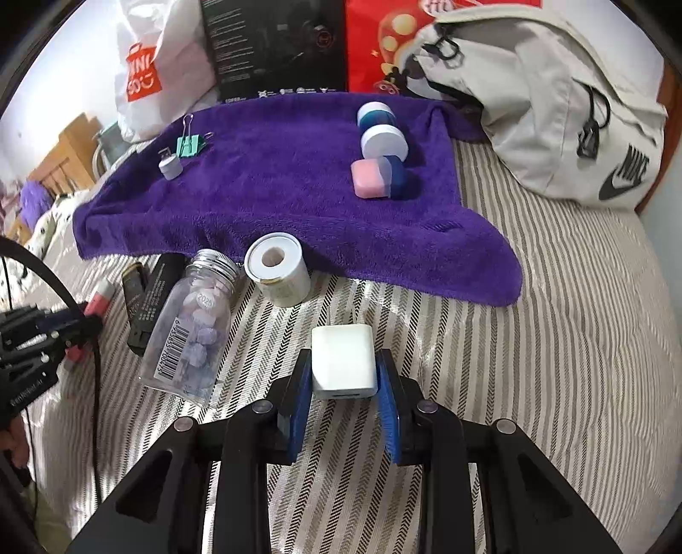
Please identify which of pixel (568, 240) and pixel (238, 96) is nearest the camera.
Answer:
Looks like pixel (568, 240).
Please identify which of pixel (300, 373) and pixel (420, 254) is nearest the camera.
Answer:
Looks like pixel (300, 373).
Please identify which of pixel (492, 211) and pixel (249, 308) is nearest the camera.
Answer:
Looks like pixel (249, 308).
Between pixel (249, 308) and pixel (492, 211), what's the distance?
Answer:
That's roughly 18.8 cm.
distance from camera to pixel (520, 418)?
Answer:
Estimated at 10.2 cm.
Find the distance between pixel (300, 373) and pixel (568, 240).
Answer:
23.0 cm or so.
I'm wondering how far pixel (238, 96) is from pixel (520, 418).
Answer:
Best guess: 49.5 cm.
